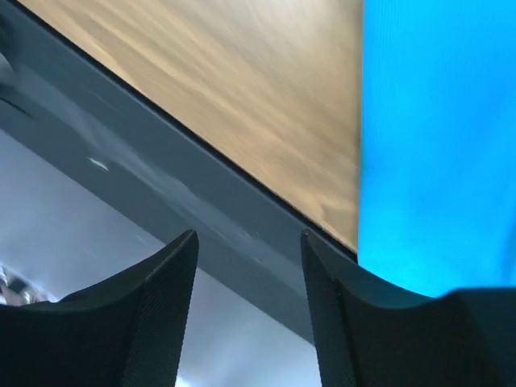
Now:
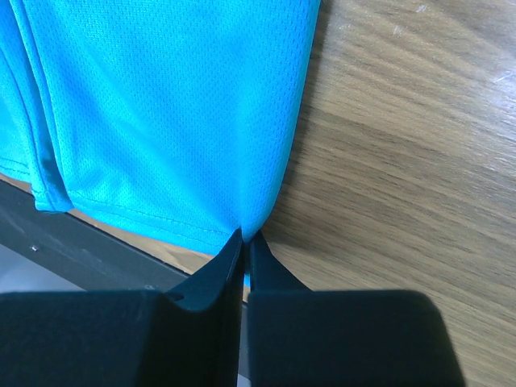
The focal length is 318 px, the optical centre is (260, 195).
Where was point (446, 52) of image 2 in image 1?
out of view
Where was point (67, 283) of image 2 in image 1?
[105, 209]
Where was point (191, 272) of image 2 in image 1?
[329, 228]
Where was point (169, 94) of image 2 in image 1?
out of view
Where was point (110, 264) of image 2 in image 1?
[208, 201]
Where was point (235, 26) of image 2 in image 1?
out of view
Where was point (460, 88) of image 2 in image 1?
out of view
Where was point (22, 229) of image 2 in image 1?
[90, 139]
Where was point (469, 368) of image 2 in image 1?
out of view
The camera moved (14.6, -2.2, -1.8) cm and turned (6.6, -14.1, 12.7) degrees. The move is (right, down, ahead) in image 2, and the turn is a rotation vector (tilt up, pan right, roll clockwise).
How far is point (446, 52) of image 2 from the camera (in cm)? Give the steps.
Match in image 1: out of view, so can't triangulate
Depth ≈ 7.6 cm
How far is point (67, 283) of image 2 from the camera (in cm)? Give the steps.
Match in image 1: (105, 209)
Lens distortion: small
Without the rotation = (105, 209) rotated by (-6.6, 14.1, -12.7) degrees = (201, 267)
Shift in x = 201 - 67 = 134 px
Pixels from centre = 201 - 260 = -59 px
Depth = (focal length · move right - pixels from centre · move ahead) / shift = (318 · 14.6 - (-59) · (-1.8)) / 134 = (4642.8 - 106.2) / 134 = 4536.6 / 134 = 33.9 cm
